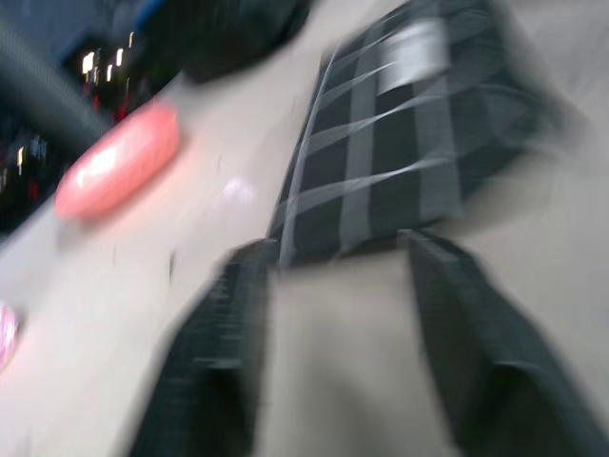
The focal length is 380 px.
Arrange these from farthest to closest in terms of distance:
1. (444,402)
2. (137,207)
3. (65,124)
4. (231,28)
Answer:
(65,124), (231,28), (137,207), (444,402)

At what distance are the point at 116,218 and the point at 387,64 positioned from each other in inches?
10.66

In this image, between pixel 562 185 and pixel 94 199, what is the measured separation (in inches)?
14.14

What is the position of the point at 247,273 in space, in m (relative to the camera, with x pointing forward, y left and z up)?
(0.076, 0.012, -0.009)

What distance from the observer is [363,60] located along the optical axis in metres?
0.24

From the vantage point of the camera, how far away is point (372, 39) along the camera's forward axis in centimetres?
25.8

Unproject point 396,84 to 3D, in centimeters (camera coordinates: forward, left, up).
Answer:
(20.1, -4.9, 7.7)

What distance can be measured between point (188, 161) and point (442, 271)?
31.7 centimetres

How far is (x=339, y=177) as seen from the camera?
18.8 centimetres

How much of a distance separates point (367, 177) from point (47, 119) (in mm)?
879

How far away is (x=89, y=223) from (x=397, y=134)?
1.089ft

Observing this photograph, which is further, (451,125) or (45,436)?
(45,436)

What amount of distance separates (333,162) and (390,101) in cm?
4.3

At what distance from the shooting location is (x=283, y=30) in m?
0.42

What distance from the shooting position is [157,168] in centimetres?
36.4

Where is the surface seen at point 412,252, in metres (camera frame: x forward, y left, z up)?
(0.097, -0.028, -0.006)

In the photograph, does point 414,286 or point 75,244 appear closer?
point 414,286

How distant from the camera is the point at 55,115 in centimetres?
81.6

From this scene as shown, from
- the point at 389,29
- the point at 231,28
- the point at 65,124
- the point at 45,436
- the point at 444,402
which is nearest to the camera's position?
the point at 444,402

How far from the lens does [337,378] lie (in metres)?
0.10

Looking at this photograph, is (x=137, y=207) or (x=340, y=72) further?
(x=137, y=207)

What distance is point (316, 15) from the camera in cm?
46.9

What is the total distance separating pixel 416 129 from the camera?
16.7 cm
